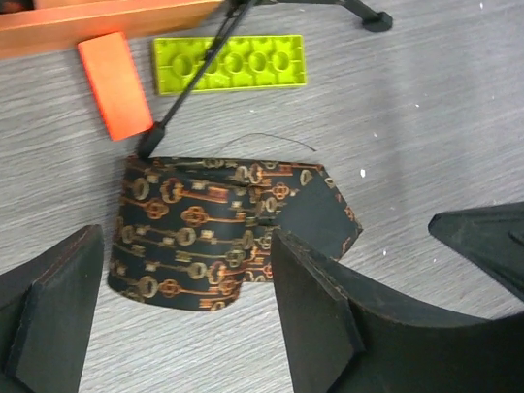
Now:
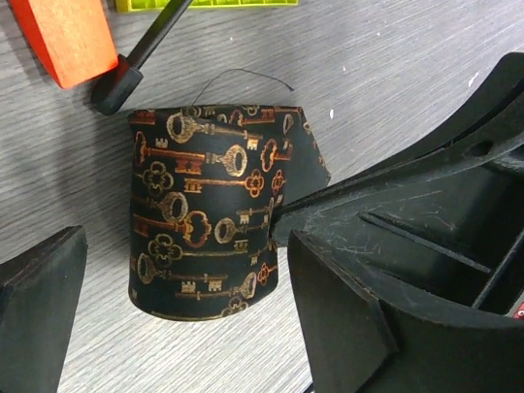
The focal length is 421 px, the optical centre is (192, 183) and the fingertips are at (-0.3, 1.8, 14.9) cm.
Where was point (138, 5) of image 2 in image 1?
[170, 90]
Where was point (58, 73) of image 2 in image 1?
[111, 131]
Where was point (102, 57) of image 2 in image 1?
[141, 122]
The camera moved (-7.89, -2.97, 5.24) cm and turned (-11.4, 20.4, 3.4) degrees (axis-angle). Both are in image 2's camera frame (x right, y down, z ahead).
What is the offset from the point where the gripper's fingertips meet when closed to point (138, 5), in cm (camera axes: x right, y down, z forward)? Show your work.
In image 1: (170, 90)
Lens distortion: small
Without the rotation = (170, 90) rotated by (11.4, -20.4, -3.4) degrees = (-8, -11)
Shift in x = -8 - 138 = -146 px
Pixels from centre = -8 - 192 = -200 px
Depth = (focal length * move right - pixels from centre * move ahead) / shift = (421 * (-7.89) - (-200) * 5.24) / (-146) = (-3321.69 - (-1048)) / (-146) = -2273.69 / (-146) = 15.6 cm
Right of the camera = (x - centre x) * depth / focal length = (138 - 192) * 15.6 / 421 = -2.0 cm
Down from the camera = (y - centre y) * depth / focal length = (5 - 183) * 15.6 / 421 = -6.6 cm
Offset = (right, down, depth) - fingertips = (-2.0, -6.6, 15.6) - (-0.3, 1.8, 14.9) = (-1.7, -8.4, 0.7) cm
Would closing now pinch that exact spot? no
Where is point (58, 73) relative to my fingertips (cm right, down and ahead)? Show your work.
In image 1: (111, 131)
Lens distortion: small
Without the rotation = (111, 131) rotated by (11.4, -20.4, -3.4) degrees = (-80, 37)
Shift in x = -80 - 58 = -138 px
Pixels from centre = -80 - 192 = -272 px
Depth = (focal length * move right - pixels from centre * move ahead) / shift = (421 * (-7.89) - (-272) * 5.24) / (-138) = (-3321.69 - (-1425.28)) / (-138) = -1896.41 / (-138) = 13.7 cm
Right of the camera = (x - centre x) * depth / focal length = (58 - 192) * 13.7 / 421 = -4.4 cm
Down from the camera = (y - centre y) * depth / focal length = (73 - 183) * 13.7 / 421 = -3.6 cm
Offset = (right, down, depth) - fingertips = (-4.4, -3.6, 13.7) - (-0.3, 1.8, 14.9) = (-4.1, -5.4, -1.2) cm
Would closing now pinch that exact spot? no
